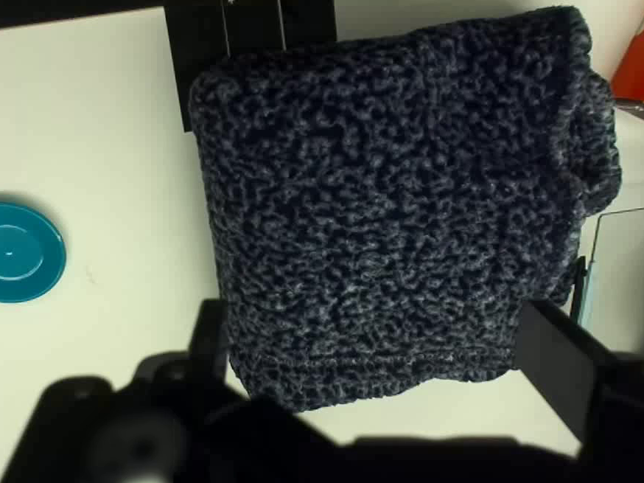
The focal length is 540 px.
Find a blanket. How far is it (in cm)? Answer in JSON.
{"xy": [396, 204], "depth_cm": 40.3}
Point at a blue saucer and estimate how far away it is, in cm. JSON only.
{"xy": [6, 253], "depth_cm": 49.0}
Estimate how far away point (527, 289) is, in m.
0.446
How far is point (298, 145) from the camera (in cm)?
38.5
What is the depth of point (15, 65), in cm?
45.0
